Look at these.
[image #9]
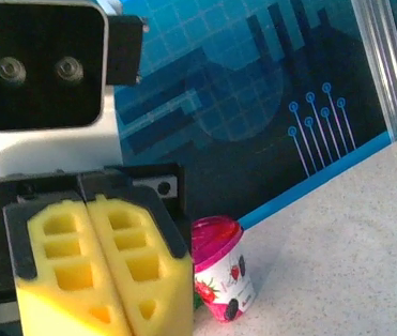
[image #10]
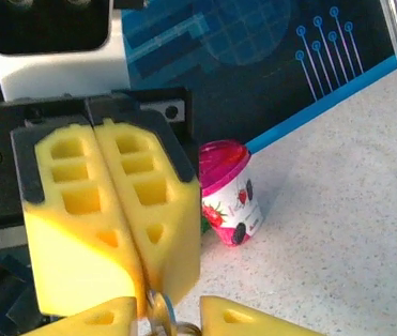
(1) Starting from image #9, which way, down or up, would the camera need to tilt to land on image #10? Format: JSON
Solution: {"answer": "down"}
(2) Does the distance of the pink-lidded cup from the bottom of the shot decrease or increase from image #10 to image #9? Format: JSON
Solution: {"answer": "decrease"}
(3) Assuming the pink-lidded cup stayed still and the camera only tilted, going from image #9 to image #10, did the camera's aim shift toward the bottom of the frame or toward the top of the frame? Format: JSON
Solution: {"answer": "toward the bottom of the frame"}
